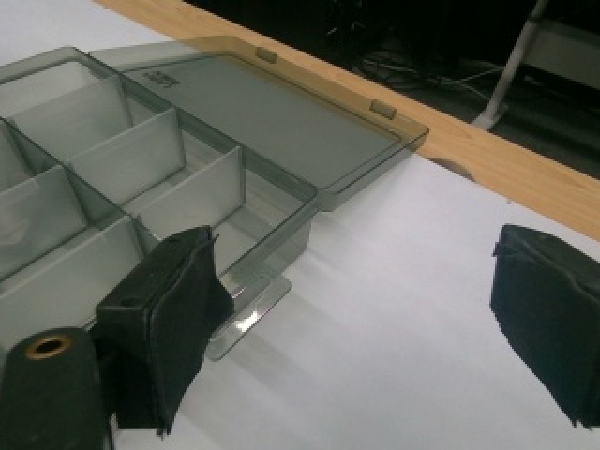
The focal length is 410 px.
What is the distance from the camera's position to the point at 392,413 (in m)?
0.163

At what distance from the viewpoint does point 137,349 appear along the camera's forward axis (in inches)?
2.54

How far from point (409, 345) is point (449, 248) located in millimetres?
67

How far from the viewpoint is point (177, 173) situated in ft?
0.812

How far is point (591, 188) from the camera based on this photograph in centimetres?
29.9

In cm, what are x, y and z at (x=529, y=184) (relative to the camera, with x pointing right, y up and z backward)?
(17.3, 3.0, -29.8)

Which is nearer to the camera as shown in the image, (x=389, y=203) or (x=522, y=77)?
(x=389, y=203)

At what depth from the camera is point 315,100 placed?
1.026 ft

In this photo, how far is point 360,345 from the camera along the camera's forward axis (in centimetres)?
18.2

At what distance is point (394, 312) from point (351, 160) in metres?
0.113

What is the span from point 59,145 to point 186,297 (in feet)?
0.661

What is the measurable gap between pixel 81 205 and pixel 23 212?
0.026 metres

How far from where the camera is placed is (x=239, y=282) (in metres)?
0.156

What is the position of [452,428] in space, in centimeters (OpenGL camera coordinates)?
(6.2, -8.2, -16.1)

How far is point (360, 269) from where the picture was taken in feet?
0.693

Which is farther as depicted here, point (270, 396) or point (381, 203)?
point (381, 203)

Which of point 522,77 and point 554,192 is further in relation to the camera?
point 522,77

